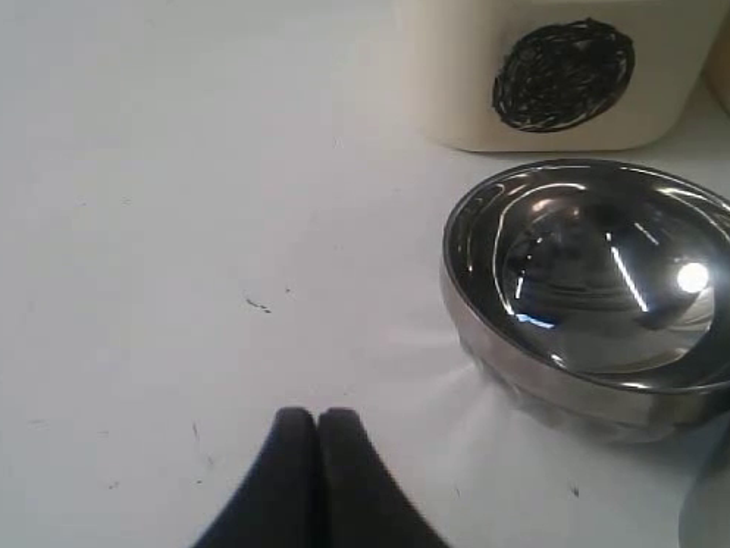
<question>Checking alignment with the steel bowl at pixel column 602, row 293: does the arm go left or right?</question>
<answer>Right.</answer>
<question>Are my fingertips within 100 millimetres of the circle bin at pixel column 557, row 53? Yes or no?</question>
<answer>No.</answer>
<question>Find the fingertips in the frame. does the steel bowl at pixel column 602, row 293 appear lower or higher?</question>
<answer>Higher.</answer>
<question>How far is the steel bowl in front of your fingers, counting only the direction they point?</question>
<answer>Approximately 142 millimetres.</answer>
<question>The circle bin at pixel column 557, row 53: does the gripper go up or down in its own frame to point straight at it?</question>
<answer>Up.</answer>
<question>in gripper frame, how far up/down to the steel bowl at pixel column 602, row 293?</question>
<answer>Down: 29 millimetres.</answer>
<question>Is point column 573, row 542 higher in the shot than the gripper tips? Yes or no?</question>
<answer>No.</answer>
